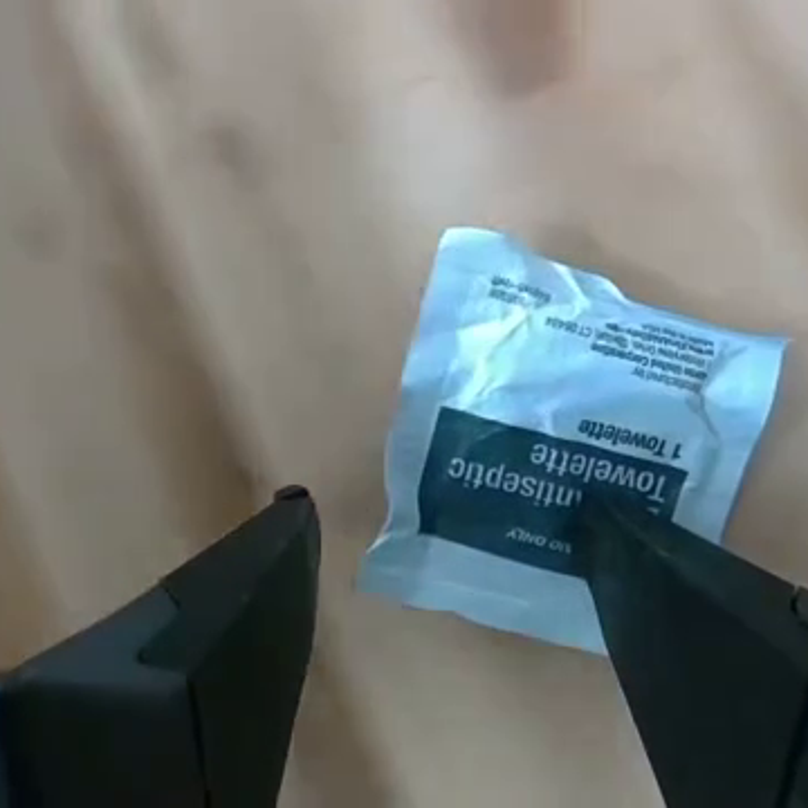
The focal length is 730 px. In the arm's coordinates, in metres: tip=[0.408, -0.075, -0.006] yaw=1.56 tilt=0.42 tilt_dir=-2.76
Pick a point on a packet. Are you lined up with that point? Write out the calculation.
Packet: at (577, 391)
Spot straight below the gripper: (473, 536)
Error right in the picture ~ 0.015 m
Error up in the picture ~ 0.021 m
Picture right, in the arm's axes = (cos(yaw), sin(yaw)) = (cos(1.56), sin(1.56)) = (0.011, 1.000)
Picture up, in the arm's axes = (-sin(yaw), cos(yaw)) = (-1.000, 0.011)
Move = error right * picture right + error up * picture up = 0.015 * (0.011, 1.000) + 0.021 * (-1.000, 0.011) = (-0.021, 0.015) m
Goal = tip + move = (0.408, -0.075) + (-0.021, 0.015) = (0.387, -0.060) m
Length of the move = sqrt((-0.021)**2 + 0.015**2) = 0.026 m
Lined up (within 0.02 m)? 0.026 >= 0.02, so no
